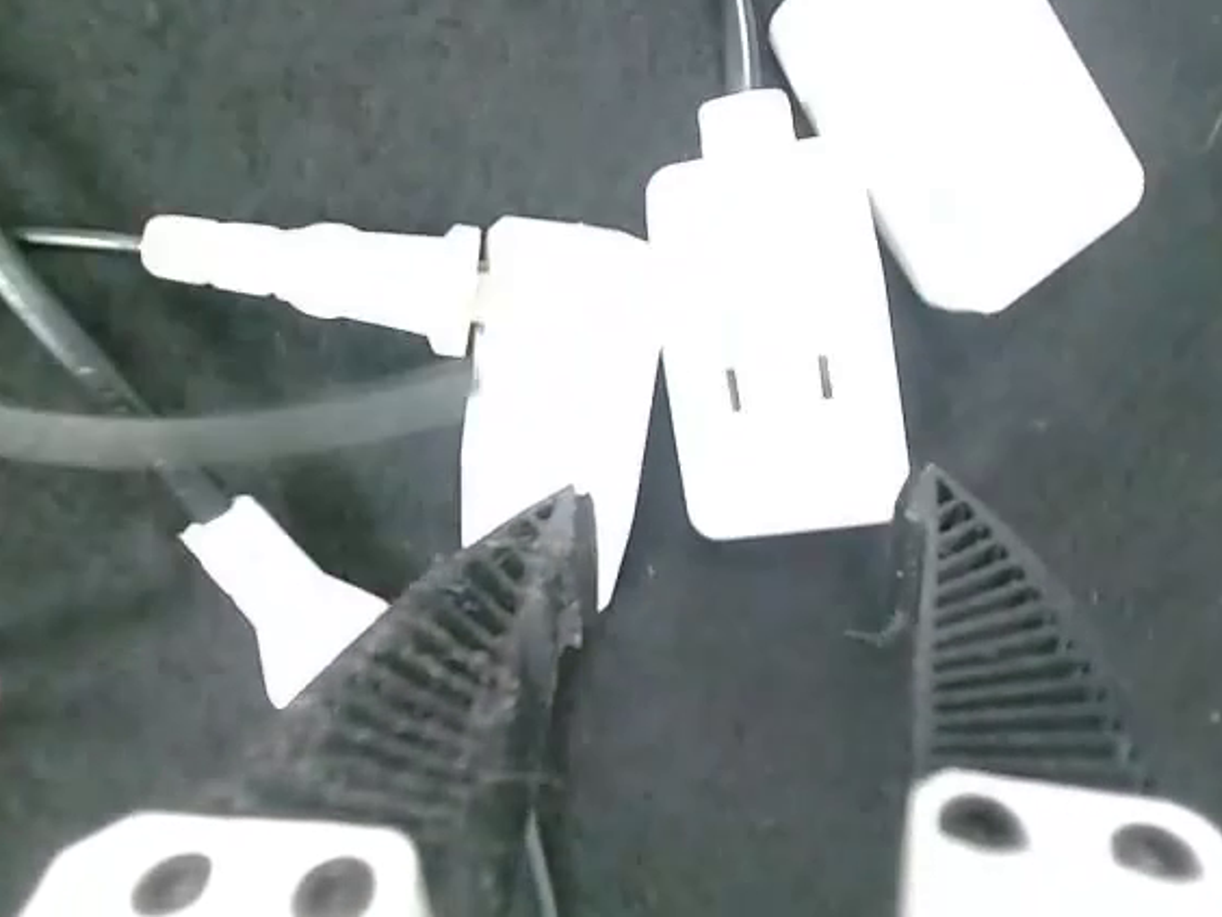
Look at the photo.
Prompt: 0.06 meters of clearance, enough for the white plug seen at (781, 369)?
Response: Yes.

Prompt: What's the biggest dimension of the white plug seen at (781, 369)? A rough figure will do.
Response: Approximately 0.06 meters.

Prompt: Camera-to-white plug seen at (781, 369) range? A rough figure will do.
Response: The camera is 0.13 meters from the white plug seen at (781, 369).

